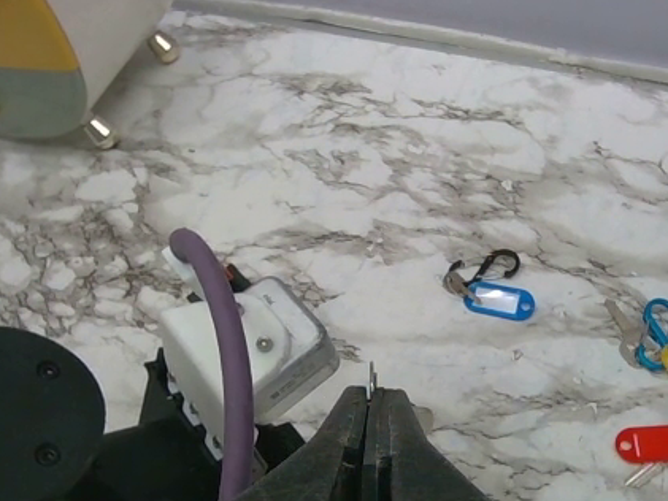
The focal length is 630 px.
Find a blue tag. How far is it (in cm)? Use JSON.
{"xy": [510, 303], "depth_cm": 42.4}
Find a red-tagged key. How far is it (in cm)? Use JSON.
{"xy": [643, 443], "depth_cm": 36.2}
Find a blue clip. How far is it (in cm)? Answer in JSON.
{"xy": [657, 335], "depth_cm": 39.5}
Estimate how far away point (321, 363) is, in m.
0.231
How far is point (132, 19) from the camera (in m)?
0.530
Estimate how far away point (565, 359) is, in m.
0.401
